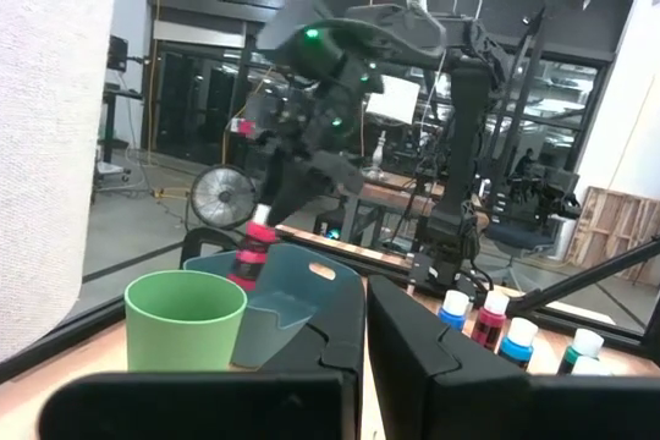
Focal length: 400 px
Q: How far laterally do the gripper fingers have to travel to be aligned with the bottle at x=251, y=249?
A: Left 4.3 inches.
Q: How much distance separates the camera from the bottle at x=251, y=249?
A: ~17.7 inches.
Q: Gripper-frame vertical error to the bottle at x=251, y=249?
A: Down 5.0 inches.
